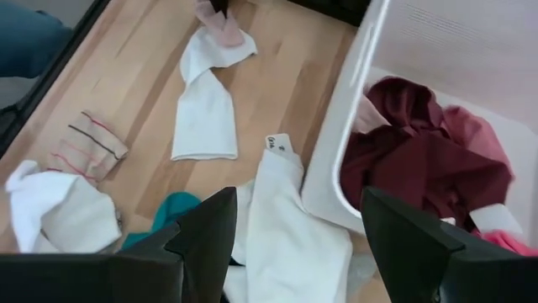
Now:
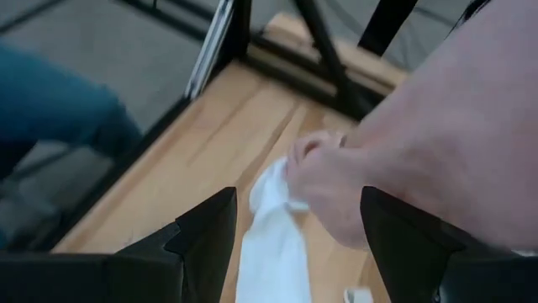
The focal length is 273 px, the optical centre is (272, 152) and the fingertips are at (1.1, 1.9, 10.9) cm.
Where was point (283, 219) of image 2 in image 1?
[211, 81]
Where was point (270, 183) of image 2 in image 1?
[194, 52]
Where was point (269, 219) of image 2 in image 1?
[197, 82]
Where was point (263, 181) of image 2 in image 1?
[189, 51]
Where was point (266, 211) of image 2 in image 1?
[194, 76]
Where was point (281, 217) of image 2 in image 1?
[208, 80]
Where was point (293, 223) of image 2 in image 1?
[220, 84]
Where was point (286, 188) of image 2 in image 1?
[209, 55]
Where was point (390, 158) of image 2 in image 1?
out of view
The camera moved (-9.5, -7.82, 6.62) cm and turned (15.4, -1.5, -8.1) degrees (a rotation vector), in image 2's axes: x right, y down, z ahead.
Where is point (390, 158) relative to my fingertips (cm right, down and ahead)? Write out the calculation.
Same point in image 1: out of view, so can't triangulate
Depth by eye ≈ 11.4 cm
Right of the camera = (x − centre x) × depth ÷ focal length = (390 − 272) × 11.4 ÷ 273 = 4.9 cm
Down from the camera = (y − centre y) × depth ÷ focal length = (158 − 152) × 11.4 ÷ 273 = 0.3 cm
From the fingertips = (right, down, depth) − fingertips = (4.9, 0.3, 11.4) − (1.1, 1.9, 10.9) = (3.8, -1.6, 0.5) cm
Between the fingers? maybe
